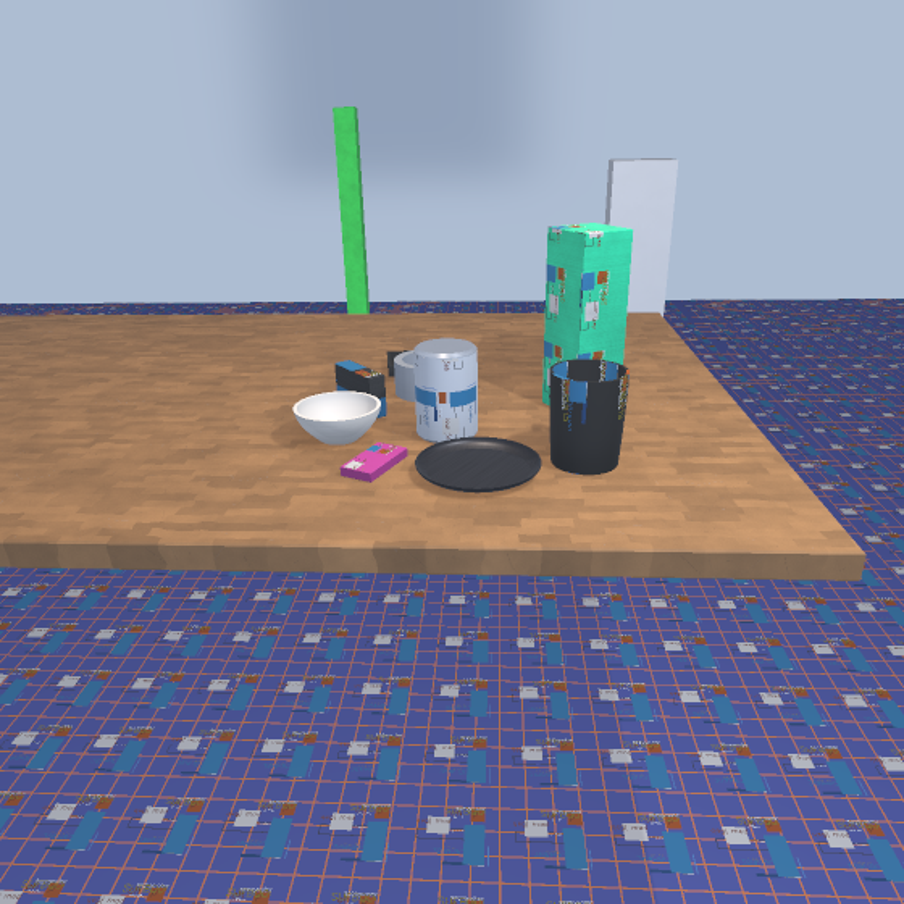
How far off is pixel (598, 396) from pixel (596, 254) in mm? 209 millimeters
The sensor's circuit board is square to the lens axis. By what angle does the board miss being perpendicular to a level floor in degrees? 24°
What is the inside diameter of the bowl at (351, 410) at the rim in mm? 95 millimeters
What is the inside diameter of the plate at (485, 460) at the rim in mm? 133 millimeters
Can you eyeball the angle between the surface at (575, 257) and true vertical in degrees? 0°
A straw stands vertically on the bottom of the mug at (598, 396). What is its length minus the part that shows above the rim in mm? 103 millimeters
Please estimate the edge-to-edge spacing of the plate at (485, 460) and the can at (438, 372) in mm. 11 millimeters
